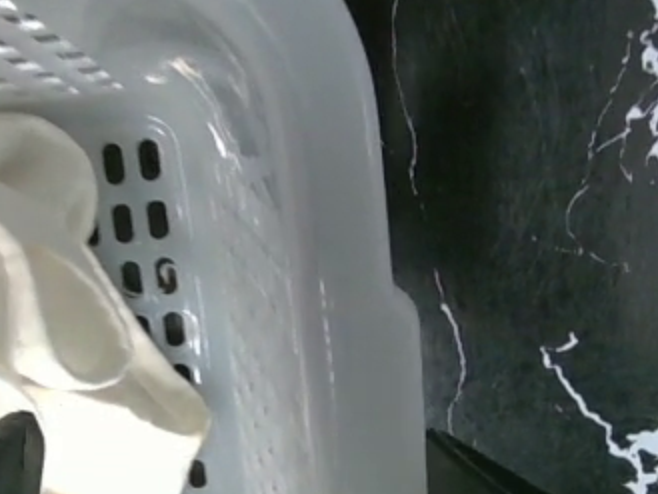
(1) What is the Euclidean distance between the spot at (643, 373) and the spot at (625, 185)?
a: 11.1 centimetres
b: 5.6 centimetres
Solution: b
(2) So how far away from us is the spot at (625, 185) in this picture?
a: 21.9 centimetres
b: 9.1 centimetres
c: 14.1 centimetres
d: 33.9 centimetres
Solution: a
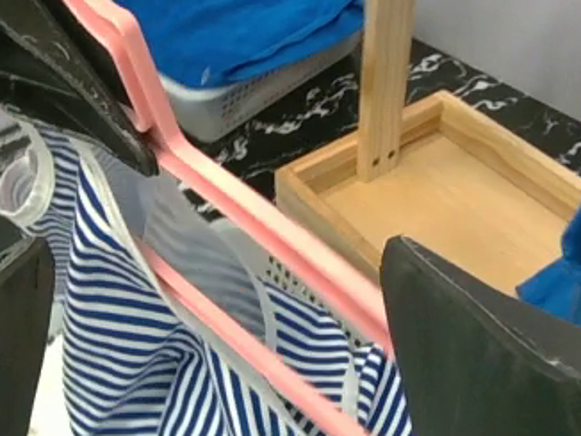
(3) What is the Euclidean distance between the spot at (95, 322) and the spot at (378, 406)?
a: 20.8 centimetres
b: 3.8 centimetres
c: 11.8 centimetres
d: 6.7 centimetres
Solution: a
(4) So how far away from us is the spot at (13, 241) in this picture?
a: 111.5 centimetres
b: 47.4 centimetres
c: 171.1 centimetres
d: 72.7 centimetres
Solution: d
